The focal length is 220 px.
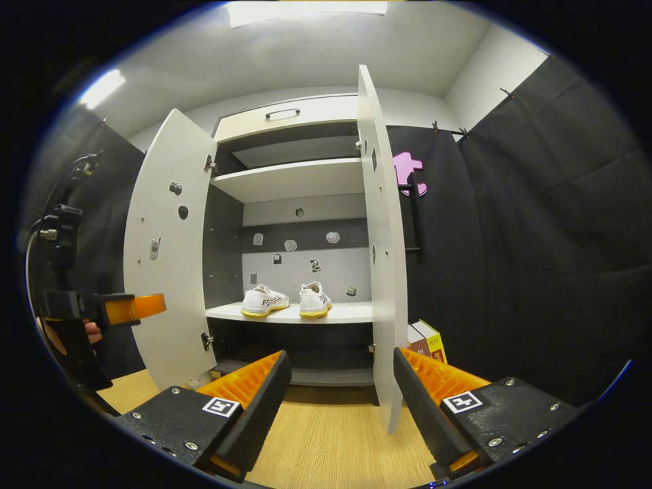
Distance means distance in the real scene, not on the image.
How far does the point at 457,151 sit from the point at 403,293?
3.853 ft

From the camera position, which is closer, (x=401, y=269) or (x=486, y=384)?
(x=486, y=384)

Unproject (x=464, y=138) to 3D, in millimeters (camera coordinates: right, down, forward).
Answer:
(811, -733, 959)

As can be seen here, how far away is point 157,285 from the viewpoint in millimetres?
368

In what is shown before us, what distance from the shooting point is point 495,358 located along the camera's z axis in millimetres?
637

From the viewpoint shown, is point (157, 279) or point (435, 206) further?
point (435, 206)

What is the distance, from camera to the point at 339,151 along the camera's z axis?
76.0 cm

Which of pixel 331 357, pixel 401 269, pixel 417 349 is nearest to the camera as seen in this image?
pixel 401 269

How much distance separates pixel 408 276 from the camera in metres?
0.895

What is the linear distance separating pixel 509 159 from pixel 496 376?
1149 millimetres

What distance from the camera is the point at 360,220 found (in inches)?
32.11

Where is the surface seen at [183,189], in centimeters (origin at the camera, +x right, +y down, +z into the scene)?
(-37.8, -16.7, 47.0)

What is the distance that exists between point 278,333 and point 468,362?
2.966ft

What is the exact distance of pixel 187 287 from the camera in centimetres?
47.5

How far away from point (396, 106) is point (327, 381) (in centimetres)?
222.6

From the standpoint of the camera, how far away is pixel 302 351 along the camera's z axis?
0.662 m

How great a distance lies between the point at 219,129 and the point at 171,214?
41.9 cm

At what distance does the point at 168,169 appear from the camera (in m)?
0.400

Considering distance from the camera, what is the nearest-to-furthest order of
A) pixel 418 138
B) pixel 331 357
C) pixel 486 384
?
pixel 486 384
pixel 331 357
pixel 418 138

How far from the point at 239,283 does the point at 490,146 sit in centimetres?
138.0

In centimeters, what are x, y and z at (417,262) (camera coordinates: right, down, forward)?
(40.4, 8.9, 89.9)

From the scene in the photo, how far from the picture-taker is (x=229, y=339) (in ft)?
2.056

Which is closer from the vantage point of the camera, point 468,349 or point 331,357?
point 331,357
